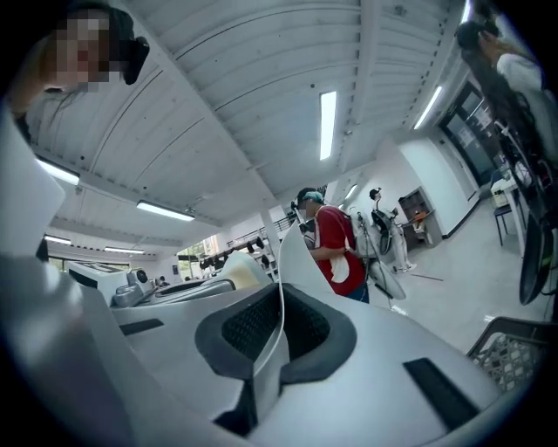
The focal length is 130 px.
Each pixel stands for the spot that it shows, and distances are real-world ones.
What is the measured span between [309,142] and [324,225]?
2.106 m

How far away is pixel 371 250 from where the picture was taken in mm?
828

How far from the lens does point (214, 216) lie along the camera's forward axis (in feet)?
11.763

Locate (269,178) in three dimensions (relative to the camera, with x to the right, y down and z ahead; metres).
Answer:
(-0.261, -0.935, 3.014)

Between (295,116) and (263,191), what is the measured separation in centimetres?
177.7

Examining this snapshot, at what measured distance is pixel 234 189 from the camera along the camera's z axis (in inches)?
113.00

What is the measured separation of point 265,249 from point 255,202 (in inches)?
56.61

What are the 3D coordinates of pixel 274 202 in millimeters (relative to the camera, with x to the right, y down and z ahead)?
(-194, -466, 3750)

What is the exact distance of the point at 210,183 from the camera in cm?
237.7

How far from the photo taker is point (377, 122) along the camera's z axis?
2.120m

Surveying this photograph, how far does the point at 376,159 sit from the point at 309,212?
3.793m

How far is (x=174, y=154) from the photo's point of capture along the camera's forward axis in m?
1.483

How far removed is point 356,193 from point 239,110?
488.6 centimetres

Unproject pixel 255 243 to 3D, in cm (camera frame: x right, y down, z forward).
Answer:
(-58.6, 58.0, 301.9)

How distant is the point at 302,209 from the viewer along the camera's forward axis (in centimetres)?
116.2

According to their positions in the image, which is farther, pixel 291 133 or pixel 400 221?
pixel 400 221

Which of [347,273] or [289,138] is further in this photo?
[289,138]

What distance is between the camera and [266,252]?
3.022 meters

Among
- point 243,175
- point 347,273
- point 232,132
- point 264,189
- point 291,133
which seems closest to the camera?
point 347,273

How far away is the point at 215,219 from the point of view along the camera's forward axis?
3.817 m

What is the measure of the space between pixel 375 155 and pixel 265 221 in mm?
3868

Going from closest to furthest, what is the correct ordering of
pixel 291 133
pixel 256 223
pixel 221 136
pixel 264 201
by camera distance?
pixel 221 136 → pixel 291 133 → pixel 264 201 → pixel 256 223

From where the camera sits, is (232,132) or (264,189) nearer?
(232,132)
